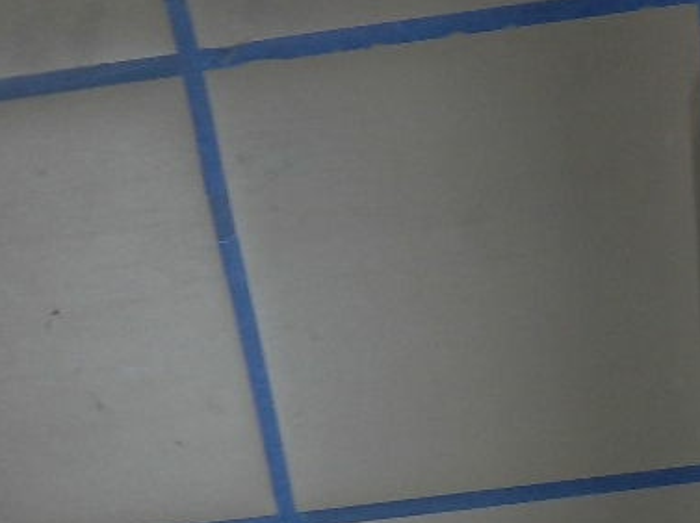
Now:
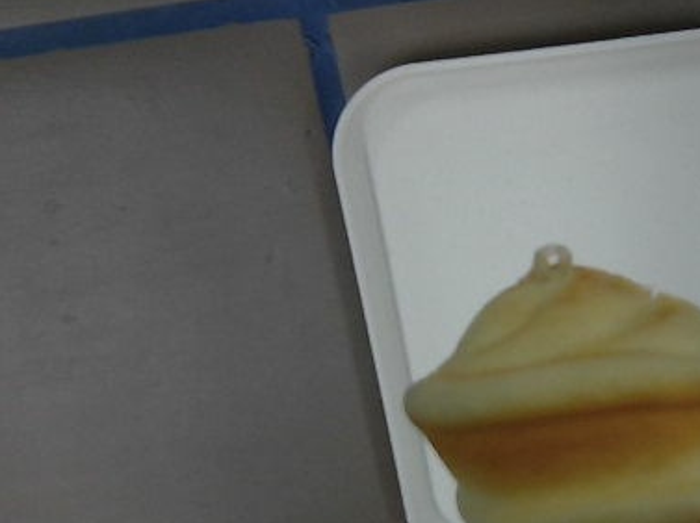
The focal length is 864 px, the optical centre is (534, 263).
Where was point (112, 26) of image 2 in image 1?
[555, 9]
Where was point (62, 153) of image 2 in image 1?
[499, 109]
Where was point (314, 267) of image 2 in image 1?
[683, 208]
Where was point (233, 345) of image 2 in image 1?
[608, 273]
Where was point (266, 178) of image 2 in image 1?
[655, 133]
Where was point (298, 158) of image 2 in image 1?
[682, 116]
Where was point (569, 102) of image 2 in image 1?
out of view
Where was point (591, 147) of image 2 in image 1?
out of view
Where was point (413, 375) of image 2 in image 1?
out of view
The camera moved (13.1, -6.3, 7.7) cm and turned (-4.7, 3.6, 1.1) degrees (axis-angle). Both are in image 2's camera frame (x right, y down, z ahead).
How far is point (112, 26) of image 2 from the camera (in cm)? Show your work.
Match in image 1: (555, 9)
Lens distortion: small
With the camera's turn undone = (555, 9) rotated by (4.7, -3.6, -1.1) degrees = (495, -70)
Disparity in x = 495 - 112 = 383 px
Pixels from centre = 495 - 534 = -39 px
Depth = (focal length * move right - pixels from centre * move ahead) / disparity = (864 * 13.1 - (-39) * 7.7) / 383 = (11318.4 - (-300.3)) / 383 = 11618.7 / 383 = 30.3 cm
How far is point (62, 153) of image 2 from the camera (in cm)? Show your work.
Match in image 1: (499, 109)
Lens distortion: small
With the camera's turn undone = (499, 109) rotated by (4.7, -3.6, -1.1) degrees = (440, 35)
Disparity in x = 440 - 62 = 378 px
Pixels from centre = 440 - 534 = -94 px
Depth = (focal length * move right - pixels from centre * move ahead) / disparity = (864 * 13.1 - (-94) * 7.7) / 378 = (11318.4 - (-723.8)) / 378 = 12042.2 / 378 = 31.9 cm
